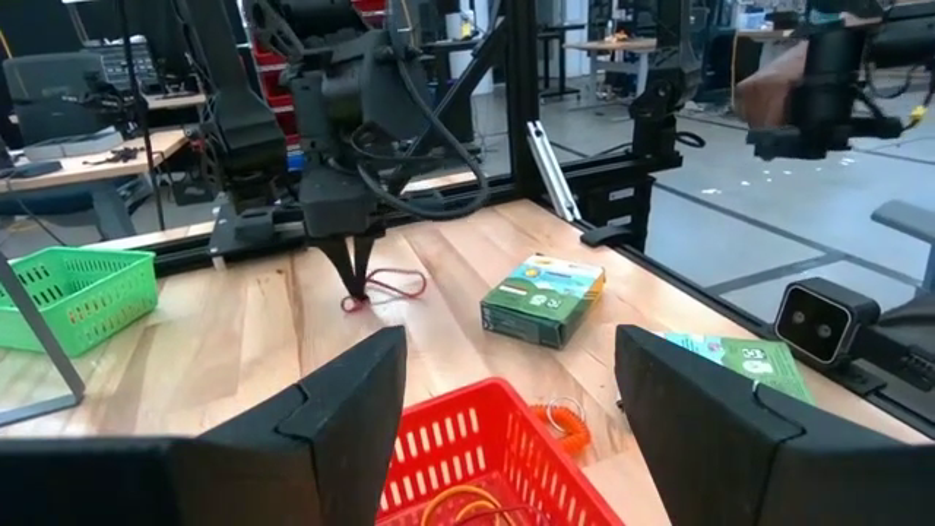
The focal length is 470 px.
Measured across, the yellow-green crayon box comes to 0.079 m.
The z-distance from the camera to the grey perforated metal stand seen at (63,402) is 0.359 m.
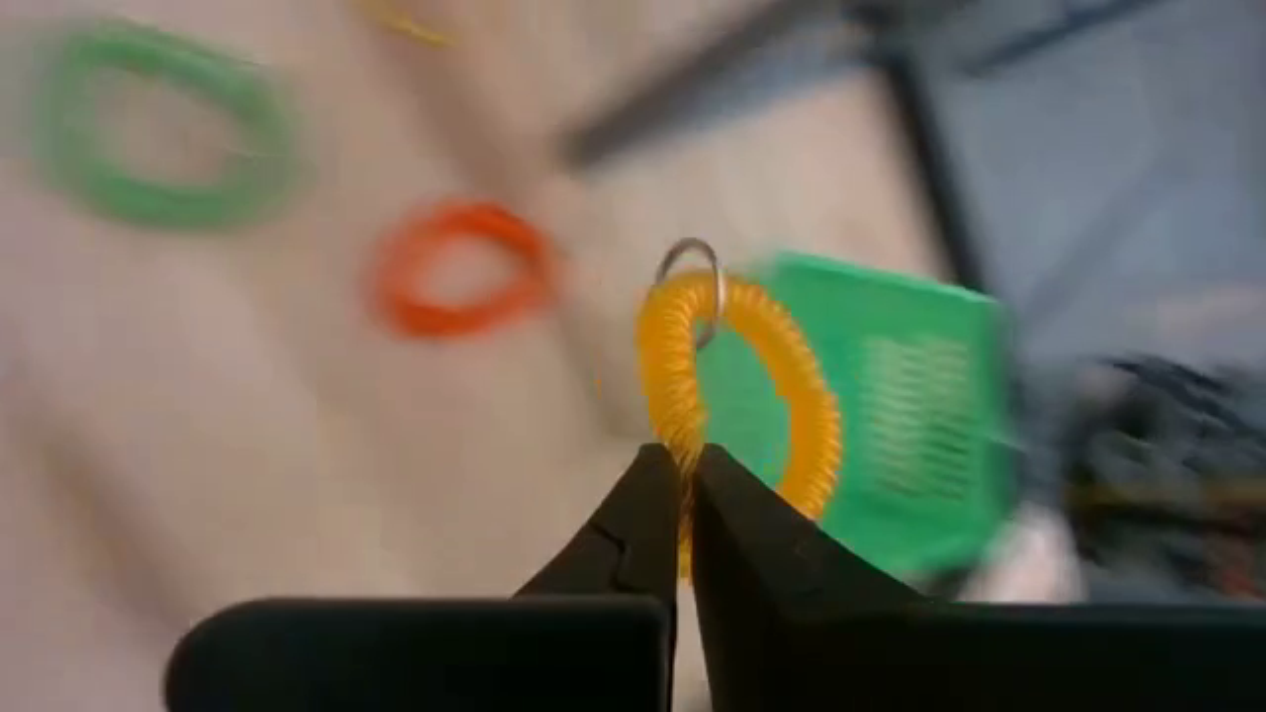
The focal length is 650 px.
Measured across, the orange coil wristband comes to 0.040 m.
The z-distance from the camera to the orange coil wristband is 0.208 m.
